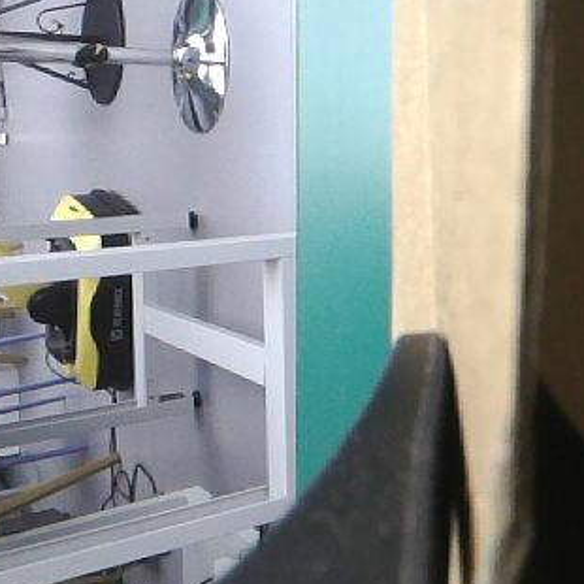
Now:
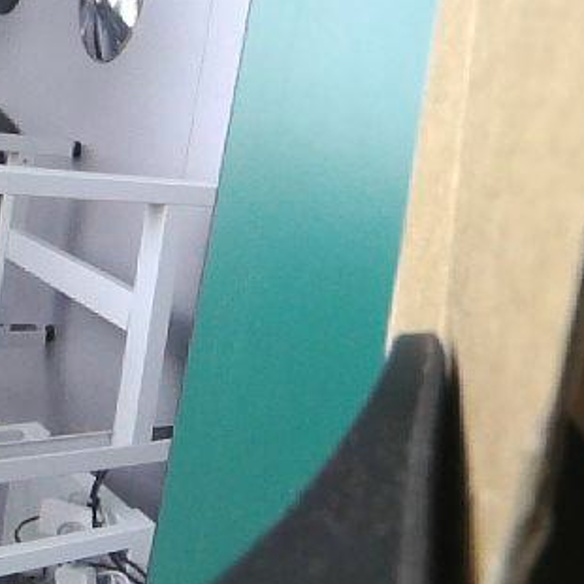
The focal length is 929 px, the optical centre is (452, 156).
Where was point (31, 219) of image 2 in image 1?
[161, 293]
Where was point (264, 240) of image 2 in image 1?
[342, 277]
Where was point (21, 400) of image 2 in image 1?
[181, 467]
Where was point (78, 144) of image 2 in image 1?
[192, 214]
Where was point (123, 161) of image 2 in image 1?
[235, 223]
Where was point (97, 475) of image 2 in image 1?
[260, 529]
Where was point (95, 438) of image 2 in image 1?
[253, 493]
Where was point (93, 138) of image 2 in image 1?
[205, 206]
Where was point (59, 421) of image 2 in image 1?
[218, 482]
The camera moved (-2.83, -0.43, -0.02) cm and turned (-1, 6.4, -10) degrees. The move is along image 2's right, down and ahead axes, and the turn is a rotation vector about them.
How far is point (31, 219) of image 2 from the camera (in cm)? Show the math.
In image 1: (161, 293)
Lens distortion: small
Without the rotation = (161, 293) rotated by (1, -6.4, 10) degrees = (24, 218)
Parallax in x = 24 - 31 = -7 px, too small to triangulate
Depth ≈ 347.4 cm
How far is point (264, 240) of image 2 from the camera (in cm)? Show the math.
In image 1: (342, 277)
Lens distortion: small
Without the rotation = (342, 277) rotated by (1, -6.4, 10) degrees = (217, 233)
Parallax in x = 217 - 264 = -47 px
Pixels from centre = 217 - 452 = -235 px
Depth = (focal length × move right - pixels from centre × move ahead) / parallax = (929 × (-2.83) - (-235) × (-0.02)) / (-47) = (-2629.07 - 4.7) / (-47) = -2633.77 / (-47) = 56.0 cm
